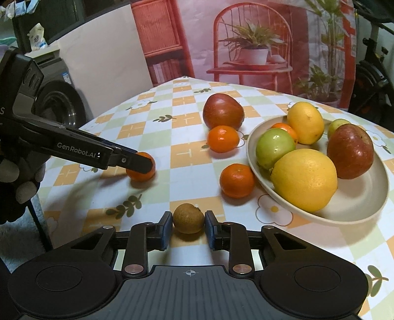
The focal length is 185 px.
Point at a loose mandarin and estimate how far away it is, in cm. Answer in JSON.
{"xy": [236, 181], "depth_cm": 17.1}
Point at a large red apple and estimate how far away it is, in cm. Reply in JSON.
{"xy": [222, 110], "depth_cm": 23.8}
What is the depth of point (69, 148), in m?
0.119
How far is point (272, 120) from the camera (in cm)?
24.1
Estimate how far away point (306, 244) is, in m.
0.065
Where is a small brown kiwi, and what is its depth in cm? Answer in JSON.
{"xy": [189, 217], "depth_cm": 13.4}
